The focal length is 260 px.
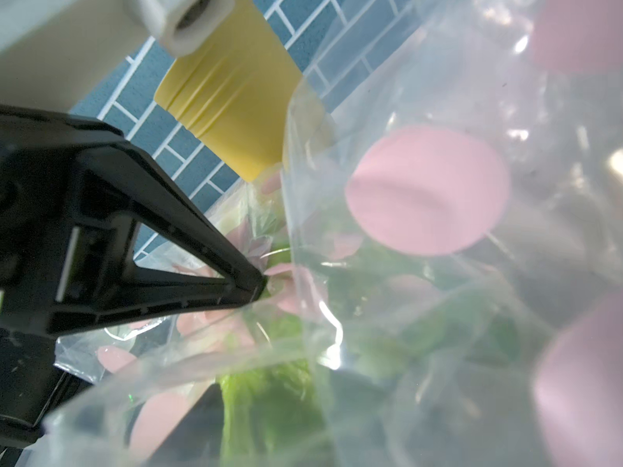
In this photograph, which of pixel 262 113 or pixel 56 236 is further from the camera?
pixel 262 113

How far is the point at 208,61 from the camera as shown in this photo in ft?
0.640

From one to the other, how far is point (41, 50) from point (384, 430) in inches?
7.68

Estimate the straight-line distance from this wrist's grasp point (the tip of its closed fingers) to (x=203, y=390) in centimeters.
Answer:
7.4

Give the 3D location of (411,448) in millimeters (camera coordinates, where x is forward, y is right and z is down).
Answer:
(74, 28, 57)

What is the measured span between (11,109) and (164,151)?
40.1 cm

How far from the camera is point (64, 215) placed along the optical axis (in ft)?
0.258

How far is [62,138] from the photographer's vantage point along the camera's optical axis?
0.076m

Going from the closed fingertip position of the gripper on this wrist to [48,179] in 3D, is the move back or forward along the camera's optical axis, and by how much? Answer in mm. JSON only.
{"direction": "back", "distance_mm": 21}

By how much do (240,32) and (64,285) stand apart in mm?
192

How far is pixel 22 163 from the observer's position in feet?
0.214

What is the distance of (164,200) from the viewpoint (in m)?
0.092

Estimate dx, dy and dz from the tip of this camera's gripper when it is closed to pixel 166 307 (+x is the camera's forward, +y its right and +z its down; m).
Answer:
(0.011, -0.056, -0.025)

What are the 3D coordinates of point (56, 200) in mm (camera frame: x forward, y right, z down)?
(77, -78, -10)

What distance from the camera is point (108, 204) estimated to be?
0.279ft

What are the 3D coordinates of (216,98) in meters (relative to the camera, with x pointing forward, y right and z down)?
(0.210, -0.076, -0.101)

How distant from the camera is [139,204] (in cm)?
8.8

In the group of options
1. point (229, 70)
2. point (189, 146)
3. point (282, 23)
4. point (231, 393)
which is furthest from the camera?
point (189, 146)

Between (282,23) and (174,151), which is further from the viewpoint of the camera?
(174,151)

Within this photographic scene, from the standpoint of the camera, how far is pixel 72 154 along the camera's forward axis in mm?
78

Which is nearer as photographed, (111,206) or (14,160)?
(14,160)

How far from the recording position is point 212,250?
103mm

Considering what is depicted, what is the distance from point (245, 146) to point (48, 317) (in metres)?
0.186

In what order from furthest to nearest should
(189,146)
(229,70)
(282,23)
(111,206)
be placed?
(189,146), (282,23), (229,70), (111,206)

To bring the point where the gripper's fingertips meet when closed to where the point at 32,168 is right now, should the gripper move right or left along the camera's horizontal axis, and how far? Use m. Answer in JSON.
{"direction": "left", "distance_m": 0.072}

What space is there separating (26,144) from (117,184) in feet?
0.070
